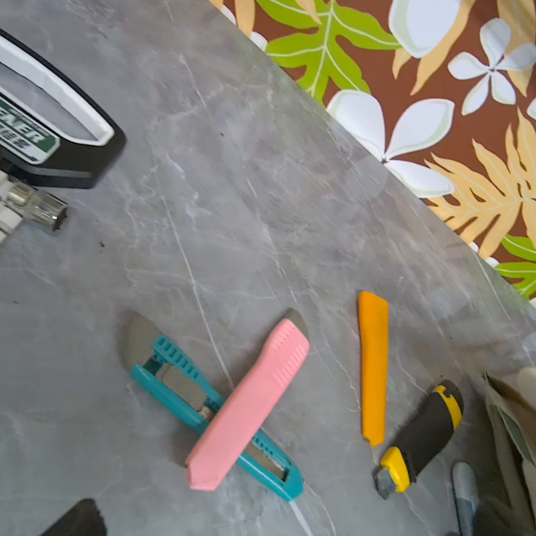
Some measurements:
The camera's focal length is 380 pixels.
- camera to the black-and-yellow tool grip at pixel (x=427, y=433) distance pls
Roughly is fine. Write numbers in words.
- Fourteen inches.
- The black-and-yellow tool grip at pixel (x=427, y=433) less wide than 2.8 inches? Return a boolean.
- True
